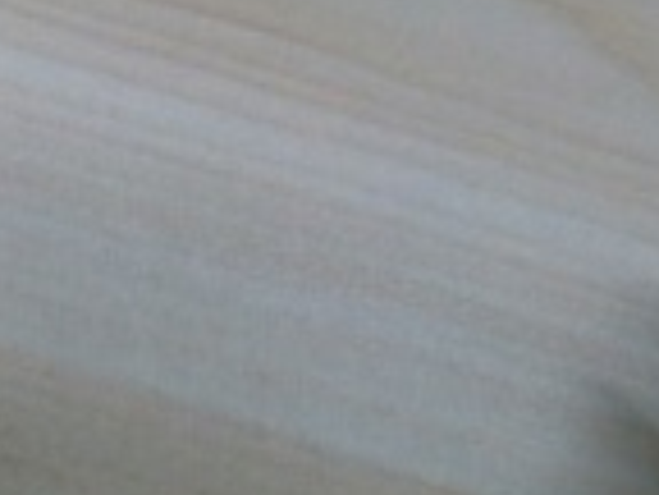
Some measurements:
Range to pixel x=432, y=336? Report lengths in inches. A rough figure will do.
It's roughly 4 in from the lens.
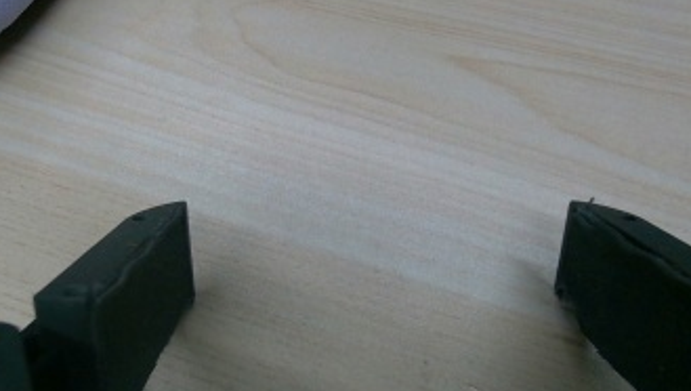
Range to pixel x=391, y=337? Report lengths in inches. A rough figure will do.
It's roughly 4 in from the lens.
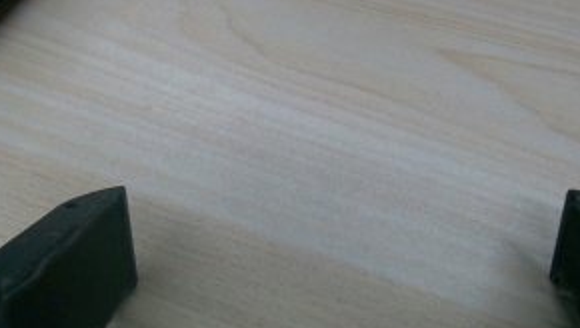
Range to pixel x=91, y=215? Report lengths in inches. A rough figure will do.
It's roughly 3 in from the lens.
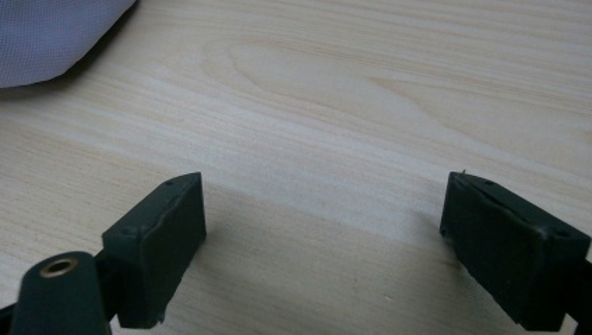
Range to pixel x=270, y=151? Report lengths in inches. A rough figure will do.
It's roughly 5 in from the lens.
